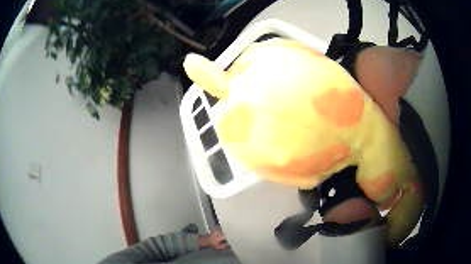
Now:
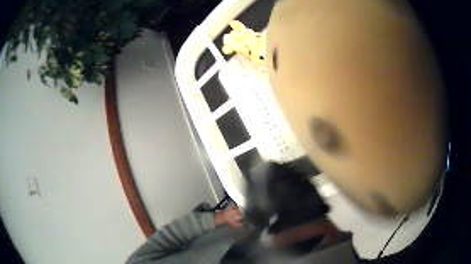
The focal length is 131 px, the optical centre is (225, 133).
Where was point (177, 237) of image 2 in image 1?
[160, 250]
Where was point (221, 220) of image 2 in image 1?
[205, 243]
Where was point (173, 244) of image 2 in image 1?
[155, 255]
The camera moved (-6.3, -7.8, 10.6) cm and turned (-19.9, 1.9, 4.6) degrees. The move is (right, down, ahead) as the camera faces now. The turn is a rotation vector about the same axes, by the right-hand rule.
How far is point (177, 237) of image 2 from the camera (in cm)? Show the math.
Same point in image 1: (160, 250)
Lens distortion: too large to triangulate
Depth ~ 42.0 cm
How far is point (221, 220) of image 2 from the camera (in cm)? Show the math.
Same point in image 1: (205, 243)
Lens distortion: too large to triangulate
Depth ~ 47.7 cm
